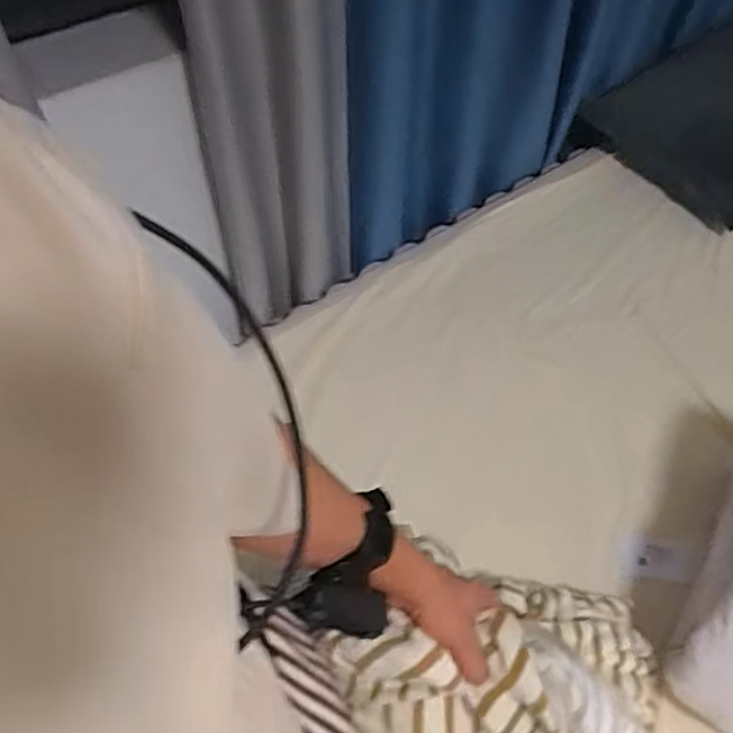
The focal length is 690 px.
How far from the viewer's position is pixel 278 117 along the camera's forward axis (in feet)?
3.785

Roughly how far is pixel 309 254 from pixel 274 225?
101mm

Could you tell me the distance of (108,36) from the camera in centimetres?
100.8

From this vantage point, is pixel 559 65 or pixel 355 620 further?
pixel 559 65

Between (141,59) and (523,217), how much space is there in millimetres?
852

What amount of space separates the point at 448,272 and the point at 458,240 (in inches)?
3.60

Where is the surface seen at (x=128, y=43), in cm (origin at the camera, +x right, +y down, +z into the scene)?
(-35.0, -47.8, 100.5)

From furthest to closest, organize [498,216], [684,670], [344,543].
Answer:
[498,216]
[684,670]
[344,543]

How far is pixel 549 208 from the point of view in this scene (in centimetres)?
150.6

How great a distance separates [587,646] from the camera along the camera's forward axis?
872 millimetres

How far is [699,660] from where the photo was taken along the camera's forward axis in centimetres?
82.7

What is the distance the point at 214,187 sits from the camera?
1.340m

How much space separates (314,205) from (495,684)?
3.276 ft

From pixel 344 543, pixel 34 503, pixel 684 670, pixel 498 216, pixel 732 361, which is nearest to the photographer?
pixel 34 503

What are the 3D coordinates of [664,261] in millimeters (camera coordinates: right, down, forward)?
(636, -226, 1434)

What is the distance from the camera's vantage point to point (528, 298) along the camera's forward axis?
140.1 centimetres

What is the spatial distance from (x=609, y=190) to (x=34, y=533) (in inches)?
62.06

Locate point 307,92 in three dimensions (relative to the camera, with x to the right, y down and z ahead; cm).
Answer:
(-9.6, -44.9, 110.8)

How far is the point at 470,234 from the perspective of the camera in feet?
4.872

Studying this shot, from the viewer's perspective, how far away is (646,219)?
1498mm

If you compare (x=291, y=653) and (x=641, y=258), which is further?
(x=641, y=258)

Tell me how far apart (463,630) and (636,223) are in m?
1.178
